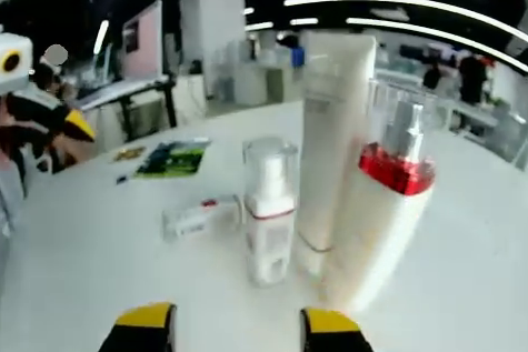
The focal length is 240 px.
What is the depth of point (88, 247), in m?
0.24
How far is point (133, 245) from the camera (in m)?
0.24
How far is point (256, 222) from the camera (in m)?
0.15
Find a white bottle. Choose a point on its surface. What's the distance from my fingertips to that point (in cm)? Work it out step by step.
Where the fingertips would meet: pixel (259, 295), depth ~ 12.8 cm
White bottle: pixel (270, 158), depth ~ 12.9 cm
Ahead = object depth - fingertip depth = 12.9 - 12.8 = 0.1 cm
Right of the fingertips ~ 0.6 cm
Down from the fingertips ~ -7.8 cm
Total distance = sqrt(ahead**2 + right**2 + down**2) = sqrt(0.1**2 + 0.6**2 + (-7.8)**2) = 7.8 cm
